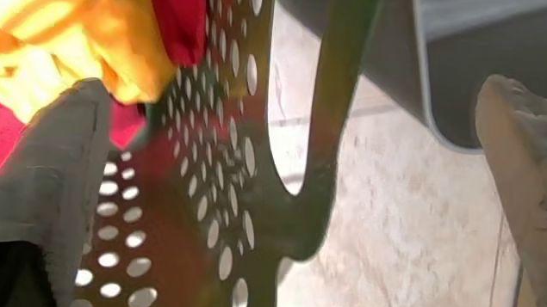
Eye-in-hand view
- Is the spot at <521, 16> or is the spot at <401, 181> the farther one from the camera?
- The spot at <401, 181>
- please estimate depth for the spot at <158, 3>
(Unit: millimeters)
- 373 millimetres
- The spot at <71, 46> nearer to the lens than the spot at <448, 252>? Return a boolean.
- True
- What's the distance from my viewpoint to the spot at <471, 49> (millimeters)?
- 401 millimetres
